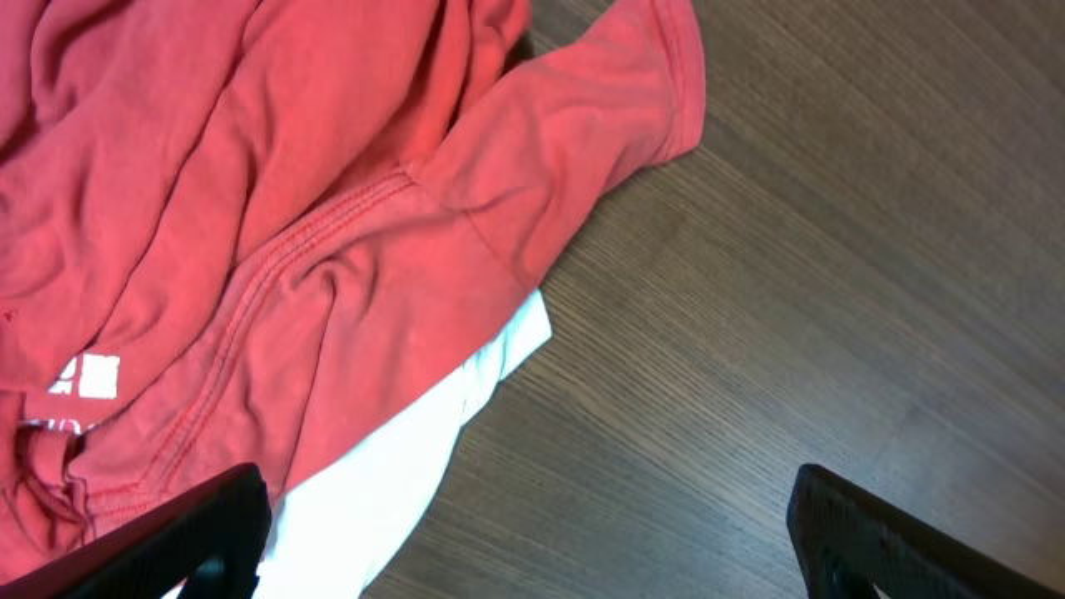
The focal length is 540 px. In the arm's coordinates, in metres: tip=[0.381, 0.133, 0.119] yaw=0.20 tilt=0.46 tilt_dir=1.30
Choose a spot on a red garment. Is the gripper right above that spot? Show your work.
Red garment: at (278, 243)
Going straight down, the gripper lands at: (462, 371)
Error right in the image ≈ -0.064 m
Error up in the image ≈ 0.049 m
Image right, in the arm's axes = (cos(yaw), sin(yaw)) = (cos(0.20), sin(0.20)) = (0.980, 0.199)
Image up, in the arm's axes = (-sin(yaw), cos(yaw)) = (-0.199, 0.980)
Move = error right * image right + error up * image up = -0.064 * (0.980, 0.199) + 0.049 * (-0.199, 0.980) = (-0.072, 0.035) m
Target = tip + move = (0.381, 0.133) + (-0.072, 0.035) = (0.309, 0.168) m
Distance to move = sqrt((-0.072)^2 + 0.035^2) = 0.080 m
Lined up (within 0.02 m)? 0.080 >= 0.02, so no
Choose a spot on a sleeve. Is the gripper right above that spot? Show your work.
Sleeve: at (589, 115)
Going straight down, the gripper lands at: (462, 371)
Error right in the image ≈ 0.047 m
Error up in the image ≈ 0.099 m
Image right, in the arm's axes = (cos(yaw), sin(yaw)) = (cos(0.20), sin(0.20)) = (0.980, 0.199)
Image up, in the arm's axes = (-sin(yaw), cos(yaw)) = (-0.199, 0.980)
Move = error right * image right + error up * image up = 0.047 * (0.980, 0.199) + 0.099 * (-0.199, 0.980) = (0.026, 0.106) m
Target = tip + move = (0.381, 0.133) + (0.026, 0.106) = (0.407, 0.239) m
Distance to move = sqrt(0.026^2 + 0.106^2) = 0.109 m
Lined up (within 0.02 m)? 0.109 >= 0.02, so no
